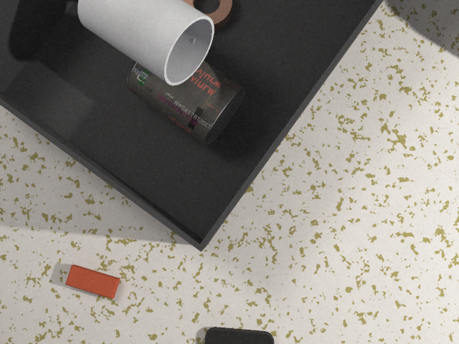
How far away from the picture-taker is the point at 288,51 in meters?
0.601

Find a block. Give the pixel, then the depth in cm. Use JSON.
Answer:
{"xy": [92, 281], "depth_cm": 56.1}

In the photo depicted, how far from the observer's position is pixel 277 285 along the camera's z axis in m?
0.575

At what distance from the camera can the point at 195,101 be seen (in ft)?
1.704

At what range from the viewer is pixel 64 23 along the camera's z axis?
0.602 metres

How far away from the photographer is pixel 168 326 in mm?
569

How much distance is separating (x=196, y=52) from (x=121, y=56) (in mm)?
130

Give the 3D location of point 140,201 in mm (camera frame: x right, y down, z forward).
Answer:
(-81, 26, 464)

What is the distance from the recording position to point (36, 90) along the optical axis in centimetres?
59.3

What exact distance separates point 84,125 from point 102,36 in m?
0.134

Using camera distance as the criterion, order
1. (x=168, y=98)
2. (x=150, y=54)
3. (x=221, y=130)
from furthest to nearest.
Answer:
(x=221, y=130) > (x=168, y=98) > (x=150, y=54)

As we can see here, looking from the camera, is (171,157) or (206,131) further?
(171,157)

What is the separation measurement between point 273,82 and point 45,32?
270mm

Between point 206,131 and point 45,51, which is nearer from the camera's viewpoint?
point 206,131

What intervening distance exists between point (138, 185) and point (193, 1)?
223 millimetres

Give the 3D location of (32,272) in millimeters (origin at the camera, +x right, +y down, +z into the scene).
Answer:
(-221, 113, 574)

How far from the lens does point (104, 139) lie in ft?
1.928

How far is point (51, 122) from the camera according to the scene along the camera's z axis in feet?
1.933
